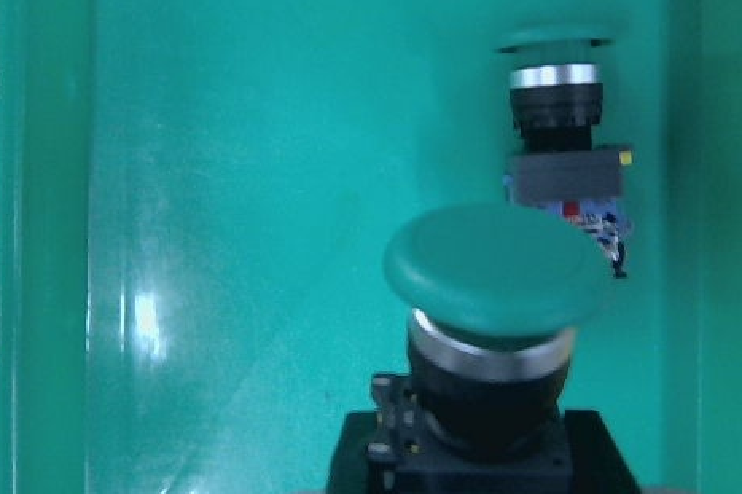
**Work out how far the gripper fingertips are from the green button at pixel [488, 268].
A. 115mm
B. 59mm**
B. 59mm

